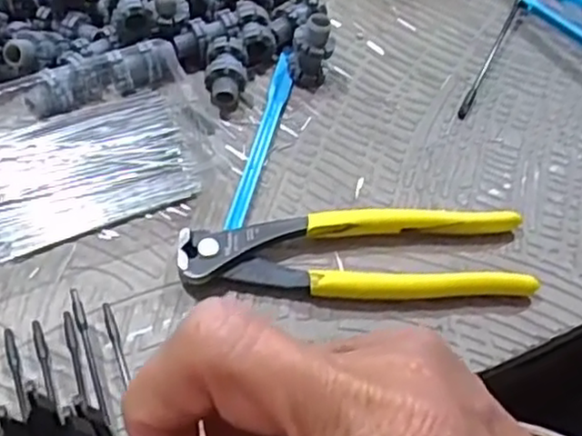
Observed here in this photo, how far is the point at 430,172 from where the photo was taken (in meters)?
0.38

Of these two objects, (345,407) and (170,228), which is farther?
(170,228)

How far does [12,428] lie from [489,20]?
1.222 feet

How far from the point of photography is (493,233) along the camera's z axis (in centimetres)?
35.6

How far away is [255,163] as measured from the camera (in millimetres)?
372

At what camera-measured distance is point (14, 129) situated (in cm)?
38.0

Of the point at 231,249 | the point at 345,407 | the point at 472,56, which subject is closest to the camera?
the point at 345,407

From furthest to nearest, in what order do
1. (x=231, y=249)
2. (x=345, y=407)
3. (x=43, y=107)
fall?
(x=43, y=107), (x=231, y=249), (x=345, y=407)

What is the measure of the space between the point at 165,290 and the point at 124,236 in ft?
0.12

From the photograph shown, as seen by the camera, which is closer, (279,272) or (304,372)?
(304,372)

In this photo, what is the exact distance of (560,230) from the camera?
360 mm

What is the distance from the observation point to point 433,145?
38.9 cm

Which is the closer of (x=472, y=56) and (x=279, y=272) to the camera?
(x=279, y=272)

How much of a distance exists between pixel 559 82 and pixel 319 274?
19.6 cm

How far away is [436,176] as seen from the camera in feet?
1.24

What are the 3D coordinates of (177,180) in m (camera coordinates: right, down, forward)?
(-0.059, -0.020, 0.371)

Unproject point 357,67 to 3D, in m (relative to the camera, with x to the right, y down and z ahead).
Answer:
(0.039, -0.089, 0.419)

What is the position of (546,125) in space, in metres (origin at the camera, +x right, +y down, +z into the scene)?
(0.141, -0.051, 0.396)

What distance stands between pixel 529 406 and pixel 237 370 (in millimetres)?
865

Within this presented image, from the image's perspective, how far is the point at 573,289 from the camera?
1.116ft

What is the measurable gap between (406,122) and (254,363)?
11.19 inches

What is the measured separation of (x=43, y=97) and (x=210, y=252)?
13.5 centimetres

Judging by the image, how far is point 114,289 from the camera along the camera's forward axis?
33.5 cm
